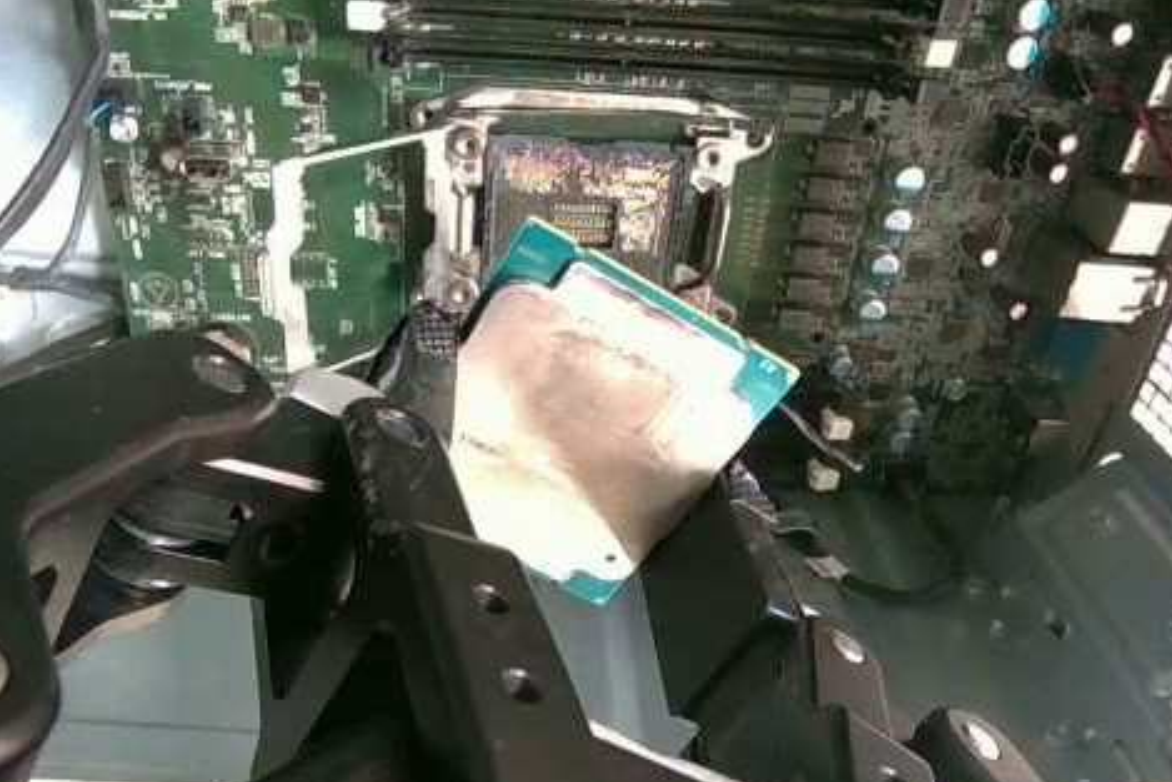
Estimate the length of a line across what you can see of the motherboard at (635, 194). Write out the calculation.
Real size: about 29.7 cm
Edge pixels: (108, 194), (1165, 194)
Size in the image = 1165 - 108 = 1057 px
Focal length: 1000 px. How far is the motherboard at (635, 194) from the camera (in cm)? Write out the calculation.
Distance = focal length * real size / size in the image = 1000 * 29.7 / 1057 = 28.1 cm
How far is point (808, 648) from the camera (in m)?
0.115
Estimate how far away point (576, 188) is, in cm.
28.9
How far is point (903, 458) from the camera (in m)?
0.342
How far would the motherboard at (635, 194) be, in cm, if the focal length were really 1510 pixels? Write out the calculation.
Distance = focal length * real size / size in the image = 1510 * 29.7 / 1057 = 42.4 cm
